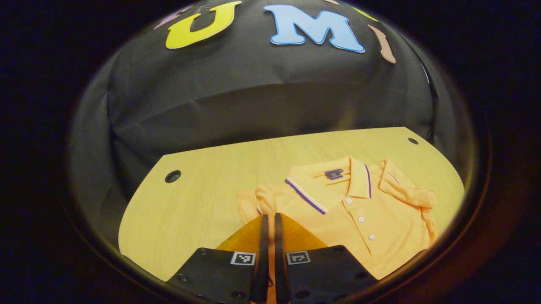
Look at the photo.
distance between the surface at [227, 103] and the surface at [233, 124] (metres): 0.08
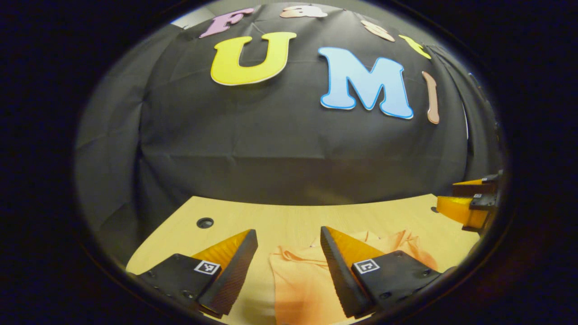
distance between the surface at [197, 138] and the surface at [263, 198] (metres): 0.36
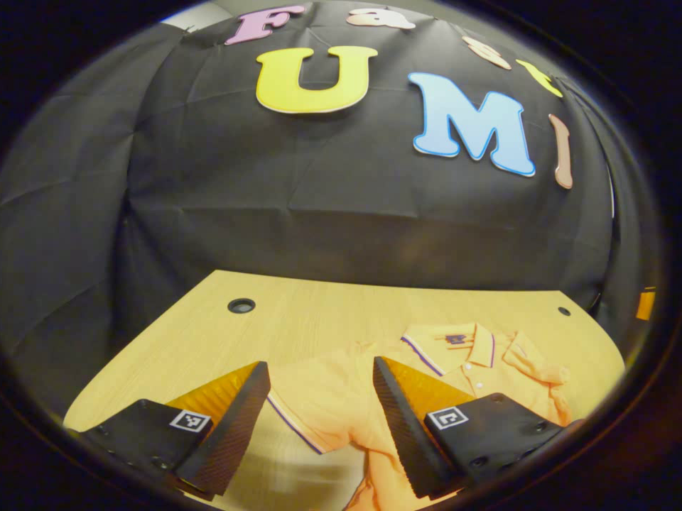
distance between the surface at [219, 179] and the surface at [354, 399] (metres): 0.62
